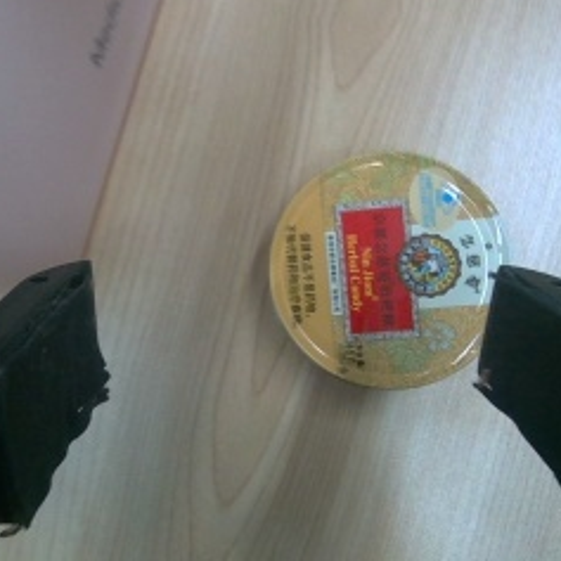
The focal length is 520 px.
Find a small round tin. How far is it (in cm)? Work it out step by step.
Position in the image: (387, 268)
Opposite edges: (349, 379), (417, 155)
Apparent span = √((417 − 349)² + (379 − 155)²) = 234 px
Actual span ≈ 6.8 cm
Depth = focal length × actual span ÷ apparent span = 520 × 6.8 ÷ 234 = 15.1 cm
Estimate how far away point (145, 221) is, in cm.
18.6
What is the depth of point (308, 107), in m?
0.180
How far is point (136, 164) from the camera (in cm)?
18.8
